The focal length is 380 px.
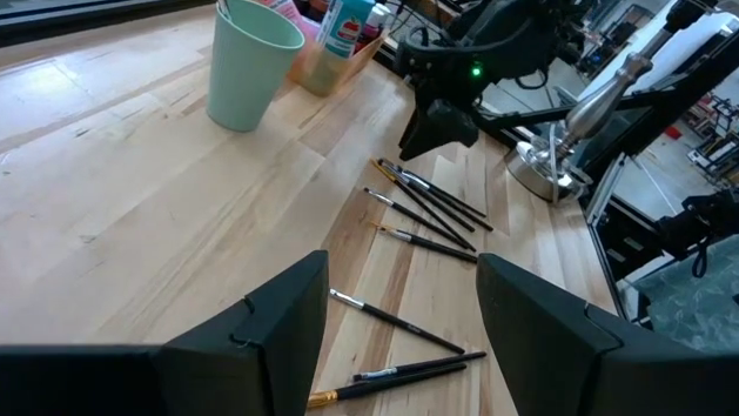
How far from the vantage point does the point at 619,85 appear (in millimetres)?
606

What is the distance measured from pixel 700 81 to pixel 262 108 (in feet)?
2.379

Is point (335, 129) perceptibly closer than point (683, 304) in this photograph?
Yes

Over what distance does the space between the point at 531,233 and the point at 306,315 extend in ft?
1.807

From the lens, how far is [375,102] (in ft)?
2.023

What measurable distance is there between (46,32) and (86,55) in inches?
1.41

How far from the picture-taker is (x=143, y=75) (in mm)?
387

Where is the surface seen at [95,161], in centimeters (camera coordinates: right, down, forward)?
(-21.1, -3.6, 29.1)

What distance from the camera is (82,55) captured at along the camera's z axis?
36.3cm

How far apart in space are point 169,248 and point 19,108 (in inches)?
6.48

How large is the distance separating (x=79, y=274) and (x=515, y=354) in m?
0.259

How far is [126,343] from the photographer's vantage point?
0.721ft

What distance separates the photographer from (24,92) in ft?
0.995

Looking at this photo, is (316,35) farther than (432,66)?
Yes

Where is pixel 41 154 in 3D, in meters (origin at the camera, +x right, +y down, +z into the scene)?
(-0.238, -0.039, 0.274)

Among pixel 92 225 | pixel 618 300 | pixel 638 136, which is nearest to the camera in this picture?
pixel 92 225

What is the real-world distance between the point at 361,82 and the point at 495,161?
280mm

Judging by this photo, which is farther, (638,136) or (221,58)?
(638,136)

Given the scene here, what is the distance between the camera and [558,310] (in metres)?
0.070

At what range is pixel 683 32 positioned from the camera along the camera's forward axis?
617 millimetres

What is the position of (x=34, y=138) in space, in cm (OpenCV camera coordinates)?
(-24.9, -5.2, 28.0)

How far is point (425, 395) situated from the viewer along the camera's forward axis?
292 mm

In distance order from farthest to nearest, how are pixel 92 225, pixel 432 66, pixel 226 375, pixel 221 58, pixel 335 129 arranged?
pixel 335 129 > pixel 432 66 > pixel 221 58 > pixel 92 225 > pixel 226 375
